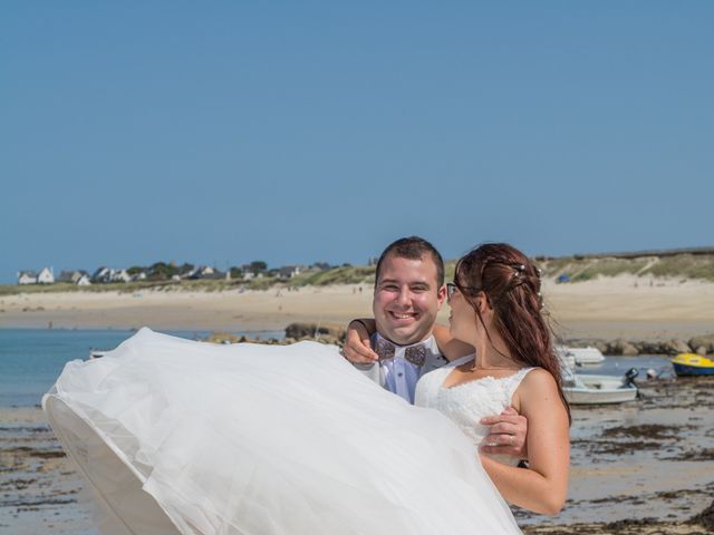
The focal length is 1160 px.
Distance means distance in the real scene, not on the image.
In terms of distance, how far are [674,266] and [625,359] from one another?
2853cm

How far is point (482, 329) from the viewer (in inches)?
169

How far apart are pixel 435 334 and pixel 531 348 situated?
0.82m

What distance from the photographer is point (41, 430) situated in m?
20.9

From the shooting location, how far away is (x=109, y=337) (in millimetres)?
57469

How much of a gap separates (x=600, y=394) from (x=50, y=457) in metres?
12.1

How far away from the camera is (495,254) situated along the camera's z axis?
429 cm

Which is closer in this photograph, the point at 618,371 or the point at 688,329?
the point at 618,371

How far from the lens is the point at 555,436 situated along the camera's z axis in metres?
3.96

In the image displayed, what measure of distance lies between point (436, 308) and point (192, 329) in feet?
182

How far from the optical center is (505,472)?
3906mm

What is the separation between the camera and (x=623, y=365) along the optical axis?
1366 inches

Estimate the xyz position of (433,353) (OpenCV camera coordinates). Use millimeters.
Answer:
(322, 364, 4895)

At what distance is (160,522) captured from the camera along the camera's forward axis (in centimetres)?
373

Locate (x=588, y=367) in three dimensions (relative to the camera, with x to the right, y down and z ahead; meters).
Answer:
(6.71, 2.90, 33.72)

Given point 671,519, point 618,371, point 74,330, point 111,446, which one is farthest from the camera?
point 74,330

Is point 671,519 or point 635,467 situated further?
point 635,467

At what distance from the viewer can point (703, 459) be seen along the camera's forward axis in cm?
1609

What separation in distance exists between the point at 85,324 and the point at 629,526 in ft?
207

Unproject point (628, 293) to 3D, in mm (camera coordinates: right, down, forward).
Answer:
(13712, 1323, 58688)

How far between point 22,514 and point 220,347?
32.2 ft

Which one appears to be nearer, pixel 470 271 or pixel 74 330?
pixel 470 271

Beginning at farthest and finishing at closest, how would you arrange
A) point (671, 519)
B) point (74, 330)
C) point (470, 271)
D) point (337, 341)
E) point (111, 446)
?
point (74, 330)
point (337, 341)
point (671, 519)
point (470, 271)
point (111, 446)
